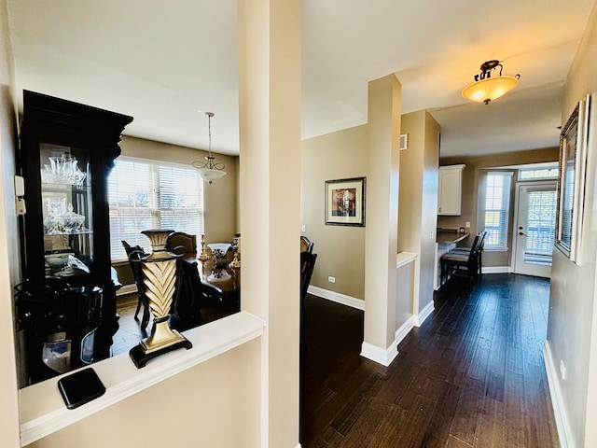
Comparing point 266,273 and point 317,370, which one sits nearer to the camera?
point 266,273

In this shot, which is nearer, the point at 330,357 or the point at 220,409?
the point at 220,409

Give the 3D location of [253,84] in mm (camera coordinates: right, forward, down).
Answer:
(-224, 1247, -690)

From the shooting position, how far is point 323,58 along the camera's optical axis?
2074mm

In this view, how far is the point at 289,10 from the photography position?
49.9 inches

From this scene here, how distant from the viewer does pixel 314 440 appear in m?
1.63

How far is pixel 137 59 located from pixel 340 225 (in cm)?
312

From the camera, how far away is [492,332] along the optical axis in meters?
3.05

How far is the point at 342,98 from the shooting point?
9.34ft

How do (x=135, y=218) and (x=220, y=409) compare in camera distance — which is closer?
(x=220, y=409)

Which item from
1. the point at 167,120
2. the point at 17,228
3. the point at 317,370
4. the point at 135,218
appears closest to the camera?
the point at 17,228

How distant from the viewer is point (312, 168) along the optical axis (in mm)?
4430

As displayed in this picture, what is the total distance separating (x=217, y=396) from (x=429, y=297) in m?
3.38

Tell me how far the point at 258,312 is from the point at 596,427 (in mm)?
1605

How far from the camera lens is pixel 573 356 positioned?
1.56m

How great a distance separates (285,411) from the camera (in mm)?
1364

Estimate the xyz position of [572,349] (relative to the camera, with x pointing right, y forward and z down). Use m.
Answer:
(1.73, 1.59, 0.79)

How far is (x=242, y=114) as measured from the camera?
132cm

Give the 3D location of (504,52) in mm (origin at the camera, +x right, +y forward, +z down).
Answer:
(1636, 2006, -1361)

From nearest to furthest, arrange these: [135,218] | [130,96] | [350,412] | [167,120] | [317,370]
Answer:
[350,412] → [317,370] → [130,96] → [167,120] → [135,218]

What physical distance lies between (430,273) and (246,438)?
3.23 m

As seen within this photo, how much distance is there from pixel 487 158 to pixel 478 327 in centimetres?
425

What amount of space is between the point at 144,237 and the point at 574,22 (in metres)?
5.75
